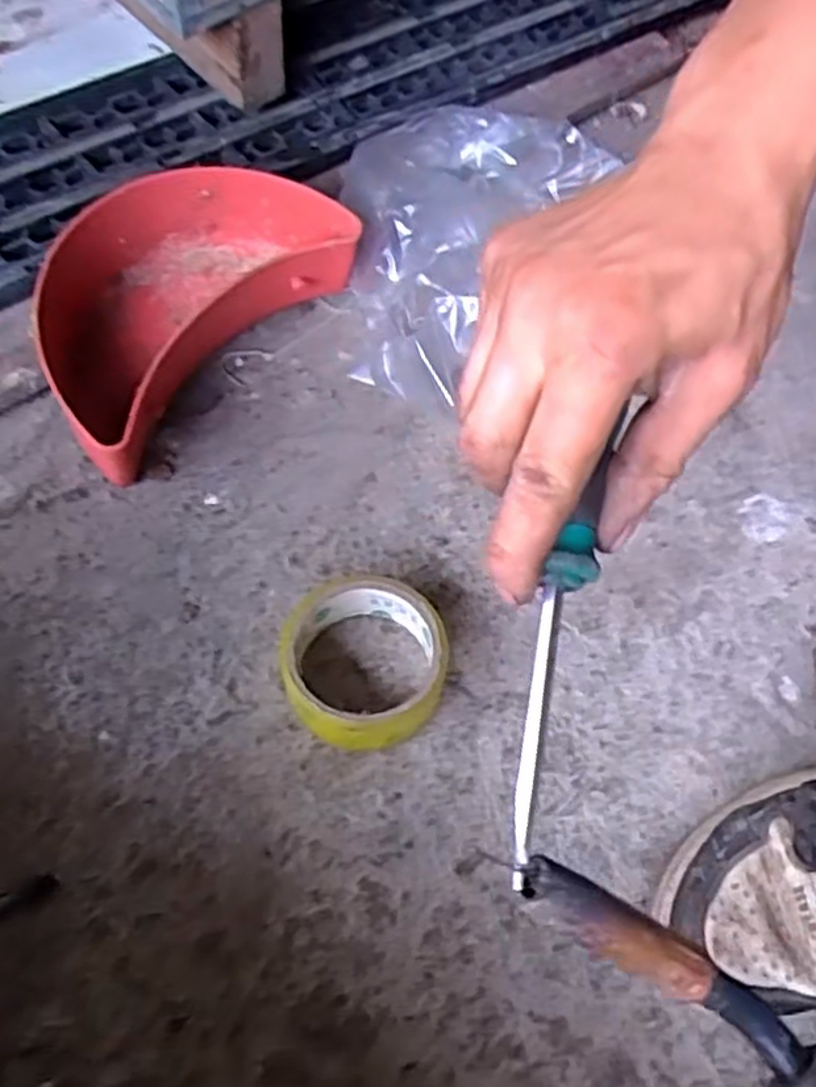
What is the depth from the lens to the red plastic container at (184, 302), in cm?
59.6
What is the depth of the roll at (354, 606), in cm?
50.3
